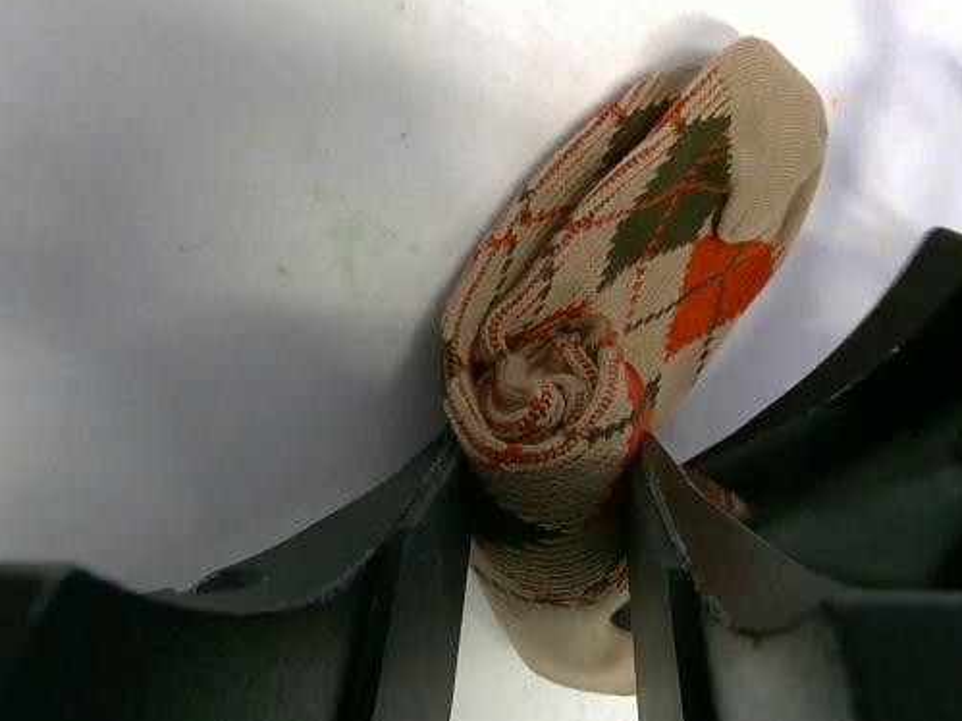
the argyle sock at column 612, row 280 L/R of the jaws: right
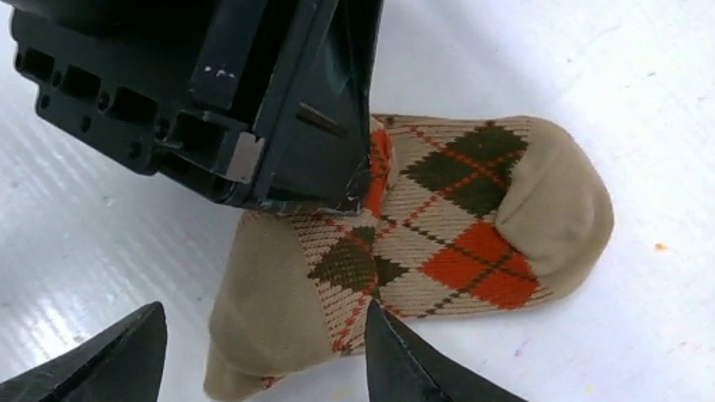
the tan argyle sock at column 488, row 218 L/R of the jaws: right
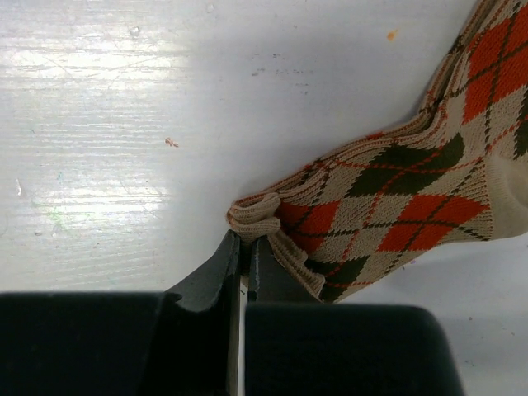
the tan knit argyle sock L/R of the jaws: right
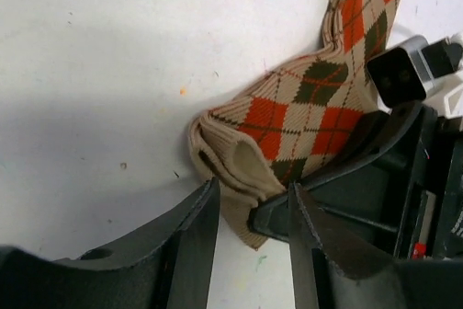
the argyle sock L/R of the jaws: right
